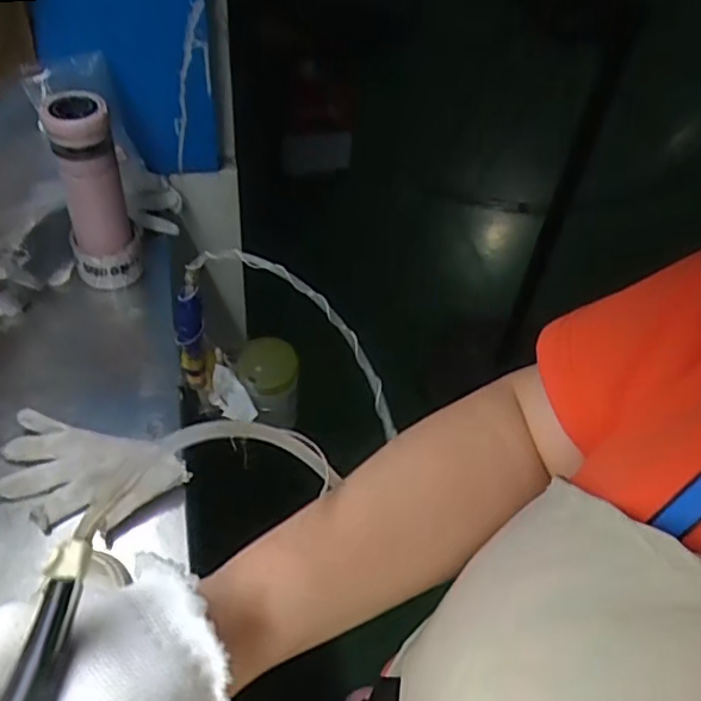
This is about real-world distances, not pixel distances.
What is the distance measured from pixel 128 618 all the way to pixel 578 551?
5.93 inches

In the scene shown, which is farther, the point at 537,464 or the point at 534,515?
the point at 537,464

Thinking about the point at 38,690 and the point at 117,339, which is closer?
the point at 38,690

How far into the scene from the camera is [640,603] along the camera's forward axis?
192mm

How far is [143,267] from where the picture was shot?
89.6 cm

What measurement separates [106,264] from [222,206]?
30.7 cm

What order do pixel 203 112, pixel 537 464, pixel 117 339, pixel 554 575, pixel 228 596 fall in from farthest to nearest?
pixel 203 112 > pixel 117 339 > pixel 537 464 > pixel 228 596 > pixel 554 575

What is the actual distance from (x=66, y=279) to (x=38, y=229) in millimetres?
69

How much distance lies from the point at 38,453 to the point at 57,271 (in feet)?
0.924

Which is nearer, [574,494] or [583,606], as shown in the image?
[583,606]

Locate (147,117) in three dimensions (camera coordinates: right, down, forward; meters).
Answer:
(-0.284, -0.326, 0.931)

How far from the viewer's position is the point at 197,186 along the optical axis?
1.035 meters

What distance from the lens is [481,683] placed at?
22.4 centimetres

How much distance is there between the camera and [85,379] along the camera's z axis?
0.782 m

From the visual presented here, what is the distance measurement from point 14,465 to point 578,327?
597mm

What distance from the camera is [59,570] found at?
8.06 inches

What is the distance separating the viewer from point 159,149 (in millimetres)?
971

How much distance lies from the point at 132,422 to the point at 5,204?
0.348 m

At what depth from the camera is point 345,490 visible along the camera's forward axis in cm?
30.6

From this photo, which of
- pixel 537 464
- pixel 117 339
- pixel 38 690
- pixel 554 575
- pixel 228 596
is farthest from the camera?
pixel 117 339

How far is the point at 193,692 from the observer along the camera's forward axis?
0.209 metres

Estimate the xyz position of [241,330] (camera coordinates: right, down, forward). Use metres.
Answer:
(-0.209, -0.038, 1.275)

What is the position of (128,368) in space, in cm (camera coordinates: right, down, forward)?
(-26.6, 2.2, 79.6)
